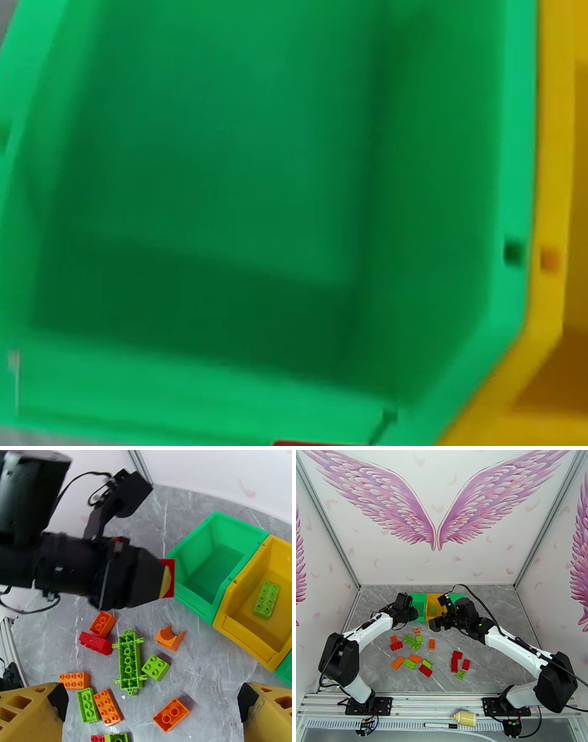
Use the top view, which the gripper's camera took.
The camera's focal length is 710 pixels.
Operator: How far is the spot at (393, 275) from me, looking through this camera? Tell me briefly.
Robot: Approximately 7.7 in.
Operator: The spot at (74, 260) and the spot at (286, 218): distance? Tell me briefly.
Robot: 2.6 in or so.
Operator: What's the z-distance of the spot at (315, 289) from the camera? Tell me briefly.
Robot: Maybe 8.5 in.
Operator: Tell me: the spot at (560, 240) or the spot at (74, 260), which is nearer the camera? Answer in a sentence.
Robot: The closer one is the spot at (560, 240).
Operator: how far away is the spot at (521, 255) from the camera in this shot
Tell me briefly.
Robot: 6.0 in, roughly.
